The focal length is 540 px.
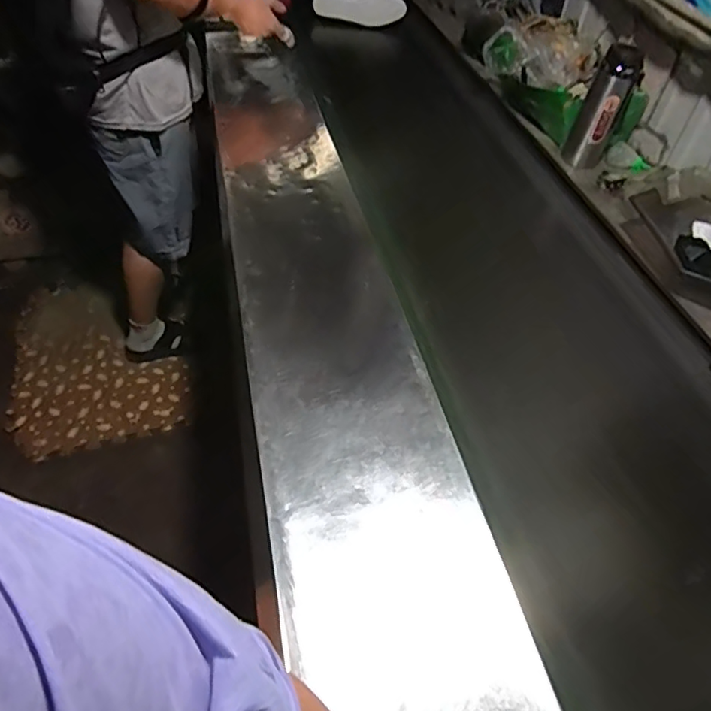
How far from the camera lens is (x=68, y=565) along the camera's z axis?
0.556 feet

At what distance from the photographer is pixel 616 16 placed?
1.287 m

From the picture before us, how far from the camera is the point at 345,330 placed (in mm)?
736

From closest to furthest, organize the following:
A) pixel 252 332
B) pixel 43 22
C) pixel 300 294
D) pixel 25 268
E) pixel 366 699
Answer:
1. pixel 366 699
2. pixel 252 332
3. pixel 300 294
4. pixel 43 22
5. pixel 25 268

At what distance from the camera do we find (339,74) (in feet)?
5.531

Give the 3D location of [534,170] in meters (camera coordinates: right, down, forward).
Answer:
(0.474, -0.488, 1.427)

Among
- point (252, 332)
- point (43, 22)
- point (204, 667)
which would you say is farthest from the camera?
point (43, 22)

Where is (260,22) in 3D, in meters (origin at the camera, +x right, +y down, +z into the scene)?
(-0.208, -0.729, 1.183)

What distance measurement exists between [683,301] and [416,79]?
110.4 centimetres

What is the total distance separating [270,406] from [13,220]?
1.645 meters

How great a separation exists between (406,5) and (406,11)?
21 millimetres

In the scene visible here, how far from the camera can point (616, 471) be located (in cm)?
77.9

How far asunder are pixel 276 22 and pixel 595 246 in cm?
85.5

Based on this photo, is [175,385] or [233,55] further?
[175,385]

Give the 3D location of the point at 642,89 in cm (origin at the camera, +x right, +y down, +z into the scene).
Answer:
(63.5, -58.7, 119.2)

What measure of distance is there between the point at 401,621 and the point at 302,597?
0.096m

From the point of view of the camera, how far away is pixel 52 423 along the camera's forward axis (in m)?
1.489

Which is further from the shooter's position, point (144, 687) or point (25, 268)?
point (25, 268)

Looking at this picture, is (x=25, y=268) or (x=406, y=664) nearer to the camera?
(x=406, y=664)

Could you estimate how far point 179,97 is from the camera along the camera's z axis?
1153 millimetres

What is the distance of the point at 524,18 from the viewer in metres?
1.408

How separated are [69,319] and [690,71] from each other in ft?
5.763

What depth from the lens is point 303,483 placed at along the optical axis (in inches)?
22.93
